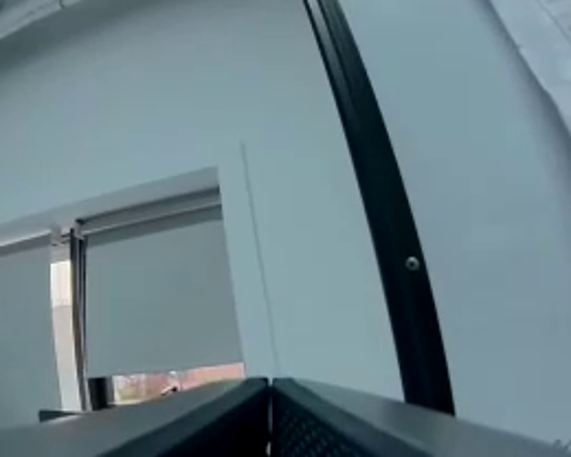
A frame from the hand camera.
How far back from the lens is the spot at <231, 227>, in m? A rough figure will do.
around 1.10 m
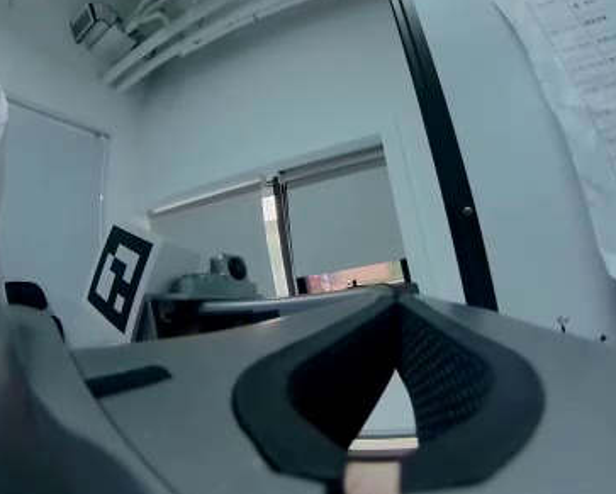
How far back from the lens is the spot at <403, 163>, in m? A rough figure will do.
around 1.19 m
